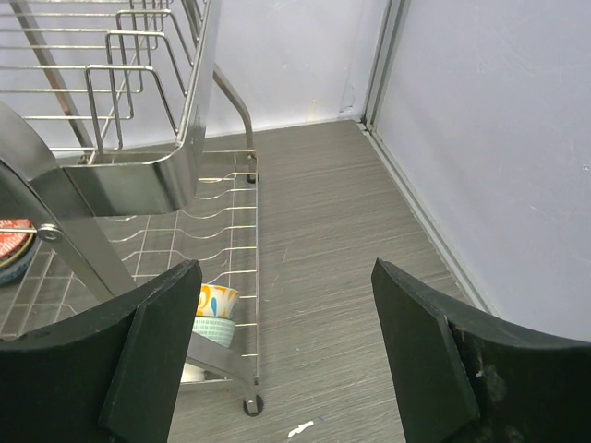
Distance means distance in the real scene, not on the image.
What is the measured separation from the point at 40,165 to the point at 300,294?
0.411 metres

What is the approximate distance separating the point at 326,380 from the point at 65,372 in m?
0.421

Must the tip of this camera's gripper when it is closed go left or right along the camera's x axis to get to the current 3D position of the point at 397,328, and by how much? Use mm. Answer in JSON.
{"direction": "right", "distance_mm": 37}

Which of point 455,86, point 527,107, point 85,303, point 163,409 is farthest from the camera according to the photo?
point 455,86

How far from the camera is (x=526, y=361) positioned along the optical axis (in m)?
0.052

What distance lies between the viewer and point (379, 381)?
444 mm

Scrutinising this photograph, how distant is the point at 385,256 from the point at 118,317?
20.21 inches

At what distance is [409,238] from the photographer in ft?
1.932

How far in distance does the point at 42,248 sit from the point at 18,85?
0.280 meters

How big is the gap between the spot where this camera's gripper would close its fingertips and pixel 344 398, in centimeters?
34.4

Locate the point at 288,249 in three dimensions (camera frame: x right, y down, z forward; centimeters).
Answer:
(-0.3, 3.7, 56.4)

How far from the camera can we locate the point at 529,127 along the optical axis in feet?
1.482

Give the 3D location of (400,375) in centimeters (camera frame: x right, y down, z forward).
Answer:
(3.5, 4.8, 11.6)

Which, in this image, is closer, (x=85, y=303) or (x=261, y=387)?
(x=261, y=387)

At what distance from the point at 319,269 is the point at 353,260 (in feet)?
0.178

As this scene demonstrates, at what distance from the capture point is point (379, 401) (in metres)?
0.429

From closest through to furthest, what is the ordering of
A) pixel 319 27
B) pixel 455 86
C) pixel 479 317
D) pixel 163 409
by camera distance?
1. pixel 479 317
2. pixel 163 409
3. pixel 455 86
4. pixel 319 27

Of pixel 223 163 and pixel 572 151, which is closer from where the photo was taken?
pixel 572 151

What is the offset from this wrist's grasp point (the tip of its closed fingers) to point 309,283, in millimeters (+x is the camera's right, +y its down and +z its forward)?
(30, 67, 378)

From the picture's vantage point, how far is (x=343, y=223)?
0.602 meters

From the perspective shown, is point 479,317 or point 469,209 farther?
point 469,209

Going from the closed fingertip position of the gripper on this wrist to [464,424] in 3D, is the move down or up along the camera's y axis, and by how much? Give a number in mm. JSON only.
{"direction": "down", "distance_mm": 22}

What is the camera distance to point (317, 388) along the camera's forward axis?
0.436m

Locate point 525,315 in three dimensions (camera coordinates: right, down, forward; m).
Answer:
(0.333, 0.126, 0.507)

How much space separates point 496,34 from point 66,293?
679mm

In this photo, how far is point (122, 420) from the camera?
84 mm

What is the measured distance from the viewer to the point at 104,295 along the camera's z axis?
18.6 centimetres
